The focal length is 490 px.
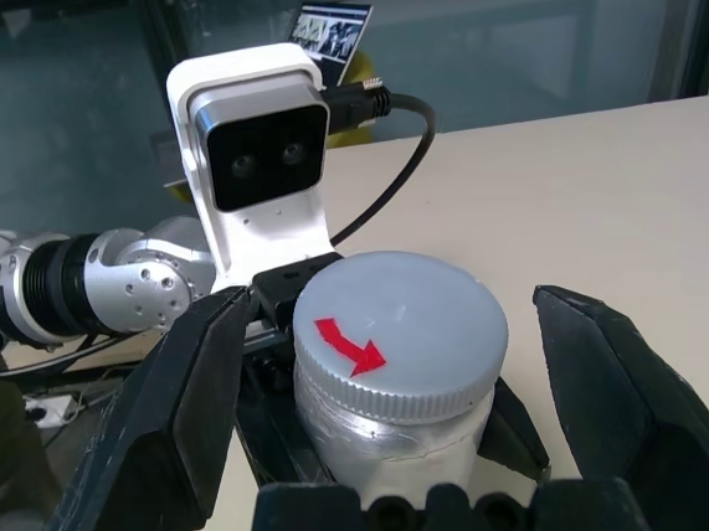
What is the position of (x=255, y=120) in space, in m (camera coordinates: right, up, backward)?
(-0.032, 0.047, -0.160)

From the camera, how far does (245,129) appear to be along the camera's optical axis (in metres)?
0.161

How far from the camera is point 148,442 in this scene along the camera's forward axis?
2.80 inches

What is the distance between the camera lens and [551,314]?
0.115 metres

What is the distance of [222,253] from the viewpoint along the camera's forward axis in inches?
7.87

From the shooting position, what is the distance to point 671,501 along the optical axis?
0.075 metres

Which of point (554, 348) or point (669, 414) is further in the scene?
point (554, 348)

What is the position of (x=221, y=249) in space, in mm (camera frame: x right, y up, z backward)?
(-54, 6, -198)

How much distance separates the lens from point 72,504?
63mm

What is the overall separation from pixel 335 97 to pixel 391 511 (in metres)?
0.158

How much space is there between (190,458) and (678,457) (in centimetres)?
7.6

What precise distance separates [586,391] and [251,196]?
13.1cm

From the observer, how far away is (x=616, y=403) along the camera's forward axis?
3.38 inches

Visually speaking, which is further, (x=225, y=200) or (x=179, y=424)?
(x=225, y=200)

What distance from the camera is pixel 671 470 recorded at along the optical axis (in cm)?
7.5

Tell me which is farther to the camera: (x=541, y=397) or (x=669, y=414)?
(x=541, y=397)

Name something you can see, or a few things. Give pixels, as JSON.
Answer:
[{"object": "lit screen", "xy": [330, 34]}]
